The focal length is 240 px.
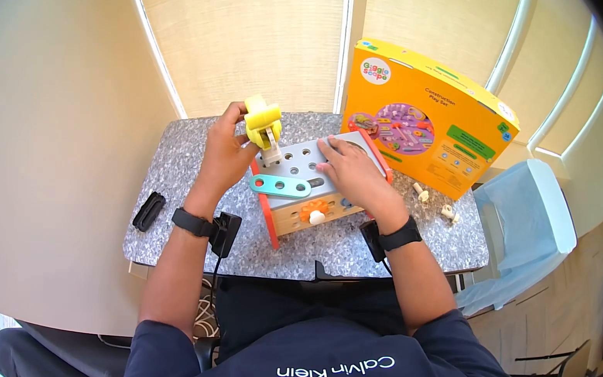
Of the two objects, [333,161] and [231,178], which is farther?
[333,161]

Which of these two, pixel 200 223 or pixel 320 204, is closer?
pixel 200 223

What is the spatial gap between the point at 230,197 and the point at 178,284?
300 millimetres

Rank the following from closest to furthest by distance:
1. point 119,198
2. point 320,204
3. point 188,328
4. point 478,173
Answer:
point 188,328 < point 320,204 < point 478,173 < point 119,198

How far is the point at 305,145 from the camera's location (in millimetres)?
446

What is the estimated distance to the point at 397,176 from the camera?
0.603 metres

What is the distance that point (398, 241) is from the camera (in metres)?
0.312

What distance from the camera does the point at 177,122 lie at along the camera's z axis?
2.268ft

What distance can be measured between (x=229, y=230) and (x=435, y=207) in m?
0.513

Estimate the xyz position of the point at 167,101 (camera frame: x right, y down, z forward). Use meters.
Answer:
(-0.619, -0.424, 0.936)

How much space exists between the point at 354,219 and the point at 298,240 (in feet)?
0.457

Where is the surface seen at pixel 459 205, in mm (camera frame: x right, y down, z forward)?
(452, 38, 564)

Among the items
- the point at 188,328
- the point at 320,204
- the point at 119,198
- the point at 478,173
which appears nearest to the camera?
the point at 188,328

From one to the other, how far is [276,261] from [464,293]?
1028mm

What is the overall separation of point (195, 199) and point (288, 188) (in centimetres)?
15.2

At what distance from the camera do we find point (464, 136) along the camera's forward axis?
0.423 metres

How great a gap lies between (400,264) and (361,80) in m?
0.370

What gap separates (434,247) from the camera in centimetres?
50.3

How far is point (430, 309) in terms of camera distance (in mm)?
285

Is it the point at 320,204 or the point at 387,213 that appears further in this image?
the point at 320,204

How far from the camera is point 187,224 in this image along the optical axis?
0.290 metres

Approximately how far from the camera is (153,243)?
0.480m

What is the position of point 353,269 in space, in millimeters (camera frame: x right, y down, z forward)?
(112, 170, 474)
